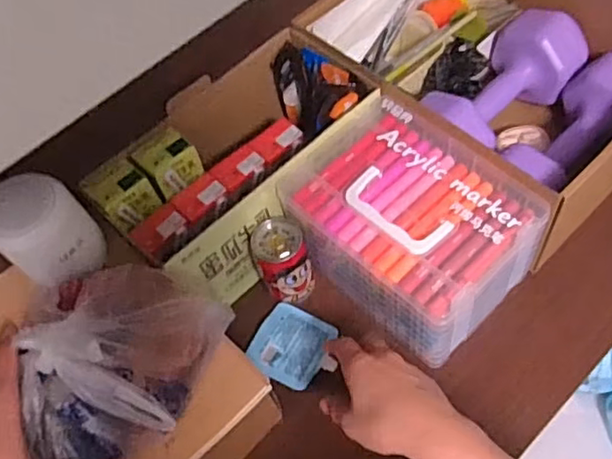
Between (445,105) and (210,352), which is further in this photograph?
(445,105)

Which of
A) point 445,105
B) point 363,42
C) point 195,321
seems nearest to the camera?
point 195,321

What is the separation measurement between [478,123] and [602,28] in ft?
0.63

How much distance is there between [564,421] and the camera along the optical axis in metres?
1.49

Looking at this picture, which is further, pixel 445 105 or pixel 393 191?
pixel 445 105

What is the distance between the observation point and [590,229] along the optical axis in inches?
25.71

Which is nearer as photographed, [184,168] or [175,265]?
[175,265]

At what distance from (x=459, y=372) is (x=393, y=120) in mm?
257

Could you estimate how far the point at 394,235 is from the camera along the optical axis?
21.33 inches

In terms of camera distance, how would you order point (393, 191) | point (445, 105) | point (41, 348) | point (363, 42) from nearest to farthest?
1. point (41, 348)
2. point (393, 191)
3. point (445, 105)
4. point (363, 42)

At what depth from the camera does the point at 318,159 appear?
61.4 centimetres

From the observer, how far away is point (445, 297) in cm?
51.1

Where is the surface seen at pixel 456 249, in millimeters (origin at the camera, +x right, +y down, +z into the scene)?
(133, 18, 535)

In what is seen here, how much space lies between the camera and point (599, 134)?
0.65 m

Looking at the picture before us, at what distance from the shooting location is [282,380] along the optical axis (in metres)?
0.60

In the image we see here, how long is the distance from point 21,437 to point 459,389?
37.6cm

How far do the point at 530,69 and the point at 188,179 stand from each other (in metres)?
0.39

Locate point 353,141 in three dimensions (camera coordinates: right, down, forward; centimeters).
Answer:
(4.9, -8.7, 62.7)

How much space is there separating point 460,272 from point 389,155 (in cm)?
13.7

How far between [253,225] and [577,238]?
13.70 inches

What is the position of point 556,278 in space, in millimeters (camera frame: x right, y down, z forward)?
(267, 52, 634)

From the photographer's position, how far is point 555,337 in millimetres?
601
